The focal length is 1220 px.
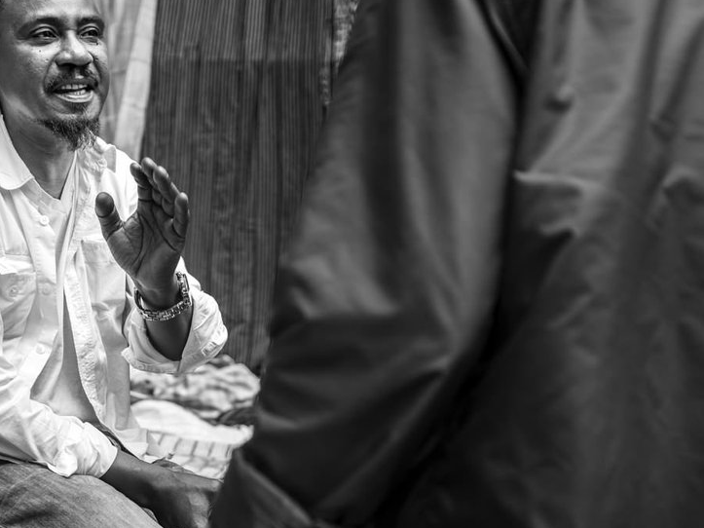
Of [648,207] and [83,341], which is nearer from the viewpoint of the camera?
[648,207]

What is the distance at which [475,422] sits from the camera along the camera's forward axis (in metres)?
1.11

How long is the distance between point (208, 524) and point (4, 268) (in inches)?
55.7

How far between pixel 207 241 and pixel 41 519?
230 cm

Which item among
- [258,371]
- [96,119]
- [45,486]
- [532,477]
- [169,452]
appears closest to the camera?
[532,477]

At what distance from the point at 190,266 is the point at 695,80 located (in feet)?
11.4

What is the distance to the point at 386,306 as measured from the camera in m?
1.07

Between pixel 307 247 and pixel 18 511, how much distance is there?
140 centimetres

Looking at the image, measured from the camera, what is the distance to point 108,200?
237 cm

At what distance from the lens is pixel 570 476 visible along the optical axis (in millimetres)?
1068

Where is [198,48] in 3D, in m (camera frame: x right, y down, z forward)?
(-0.56, -0.79, 4.45)

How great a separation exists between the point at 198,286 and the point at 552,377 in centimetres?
178

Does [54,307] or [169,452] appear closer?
[54,307]

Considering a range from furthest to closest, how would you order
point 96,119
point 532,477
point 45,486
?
point 96,119 > point 45,486 > point 532,477

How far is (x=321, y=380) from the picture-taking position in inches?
42.5

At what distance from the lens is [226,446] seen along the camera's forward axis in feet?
12.4

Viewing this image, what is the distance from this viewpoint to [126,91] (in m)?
4.41

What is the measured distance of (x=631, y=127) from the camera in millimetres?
1111

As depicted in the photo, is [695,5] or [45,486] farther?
[45,486]

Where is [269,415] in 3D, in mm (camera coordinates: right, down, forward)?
(-76, 138, 1111)

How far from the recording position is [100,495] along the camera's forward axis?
7.60ft

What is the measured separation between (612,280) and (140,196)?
1448 millimetres

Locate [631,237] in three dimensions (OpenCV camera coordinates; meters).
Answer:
(0.25, -0.02, 1.11)
